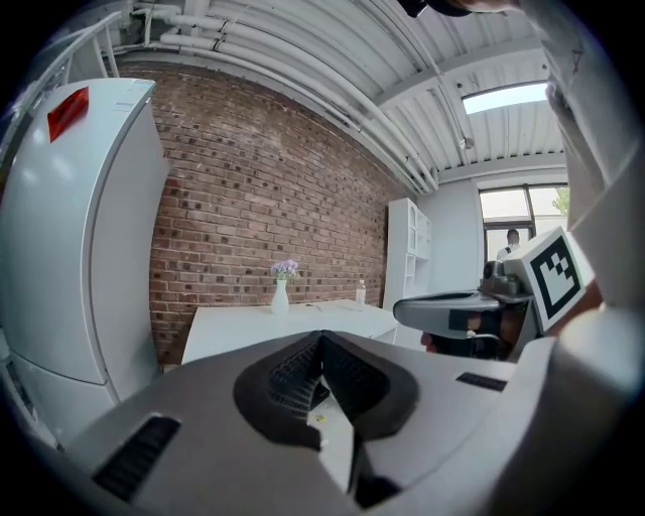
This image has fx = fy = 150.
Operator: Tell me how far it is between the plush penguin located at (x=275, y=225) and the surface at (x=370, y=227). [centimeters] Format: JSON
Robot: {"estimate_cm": null}
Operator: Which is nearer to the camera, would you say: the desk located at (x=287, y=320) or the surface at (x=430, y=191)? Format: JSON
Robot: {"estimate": "desk located at (x=287, y=320)"}
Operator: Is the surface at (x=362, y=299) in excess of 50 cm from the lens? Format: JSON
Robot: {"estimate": true}
